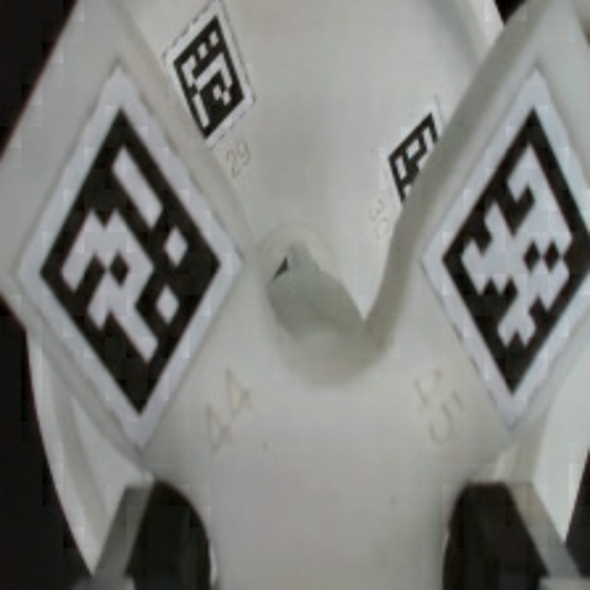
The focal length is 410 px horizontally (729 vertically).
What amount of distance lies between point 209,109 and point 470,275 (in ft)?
0.339

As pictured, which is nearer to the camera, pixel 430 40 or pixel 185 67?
pixel 185 67

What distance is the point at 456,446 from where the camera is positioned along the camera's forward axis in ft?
0.197

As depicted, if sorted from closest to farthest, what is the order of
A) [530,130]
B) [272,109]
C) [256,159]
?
1. [530,130]
2. [256,159]
3. [272,109]

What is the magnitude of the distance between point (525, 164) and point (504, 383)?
0.057 ft

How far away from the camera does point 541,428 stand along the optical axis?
0.170m

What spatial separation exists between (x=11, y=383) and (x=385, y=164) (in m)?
0.162

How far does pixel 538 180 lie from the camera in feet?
0.175

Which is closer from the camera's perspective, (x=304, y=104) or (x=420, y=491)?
(x=420, y=491)

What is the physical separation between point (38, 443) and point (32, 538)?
26 mm

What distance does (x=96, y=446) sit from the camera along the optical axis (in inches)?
7.05

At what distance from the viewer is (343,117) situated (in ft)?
0.544

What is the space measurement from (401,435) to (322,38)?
0.417ft

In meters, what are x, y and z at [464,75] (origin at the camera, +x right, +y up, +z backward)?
(0.067, 0.049, -0.170)

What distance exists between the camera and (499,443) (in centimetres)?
6.0

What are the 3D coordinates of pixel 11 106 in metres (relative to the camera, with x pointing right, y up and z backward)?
(-0.112, 0.040, -0.163)

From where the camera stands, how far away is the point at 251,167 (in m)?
0.138

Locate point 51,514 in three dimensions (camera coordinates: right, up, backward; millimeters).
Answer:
(-110, -56, -185)

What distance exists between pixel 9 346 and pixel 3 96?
5.8 centimetres

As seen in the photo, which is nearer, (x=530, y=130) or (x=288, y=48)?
(x=530, y=130)

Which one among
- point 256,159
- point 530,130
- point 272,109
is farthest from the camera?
point 272,109

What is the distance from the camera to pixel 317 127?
0.164 meters

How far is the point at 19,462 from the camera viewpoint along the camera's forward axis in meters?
0.181
